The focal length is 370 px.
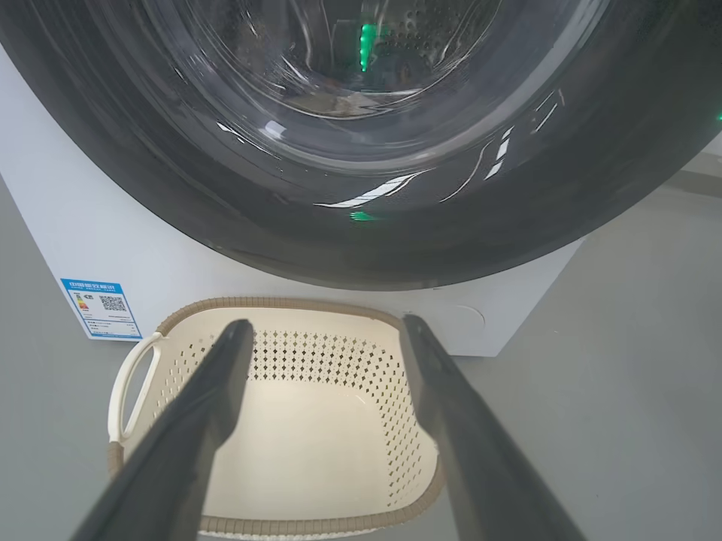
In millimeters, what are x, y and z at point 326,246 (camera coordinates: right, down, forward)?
(-31, -22, 327)

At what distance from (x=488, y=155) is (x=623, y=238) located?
810 mm

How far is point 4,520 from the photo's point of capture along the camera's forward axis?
0.314m

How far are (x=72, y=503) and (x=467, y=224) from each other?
466 millimetres

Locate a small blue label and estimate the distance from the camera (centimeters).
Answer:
[99,307], 41.1 centimeters

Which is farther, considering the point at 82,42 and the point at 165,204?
the point at 165,204

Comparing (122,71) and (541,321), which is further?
(541,321)

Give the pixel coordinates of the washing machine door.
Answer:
(382, 241)

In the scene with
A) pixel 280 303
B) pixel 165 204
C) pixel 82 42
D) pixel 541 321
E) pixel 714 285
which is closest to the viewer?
pixel 82 42

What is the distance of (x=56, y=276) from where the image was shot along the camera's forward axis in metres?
0.373

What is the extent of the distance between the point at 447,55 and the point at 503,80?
5.0cm

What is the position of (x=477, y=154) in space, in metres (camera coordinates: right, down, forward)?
(0.094, -0.094, 0.301)

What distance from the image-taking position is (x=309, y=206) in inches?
12.02

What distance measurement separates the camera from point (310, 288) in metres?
0.411

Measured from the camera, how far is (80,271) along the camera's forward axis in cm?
37.1

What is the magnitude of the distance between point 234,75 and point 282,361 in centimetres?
32.7

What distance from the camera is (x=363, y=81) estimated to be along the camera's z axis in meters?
0.301

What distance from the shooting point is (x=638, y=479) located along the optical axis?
460 mm

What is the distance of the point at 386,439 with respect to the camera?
1.431 feet
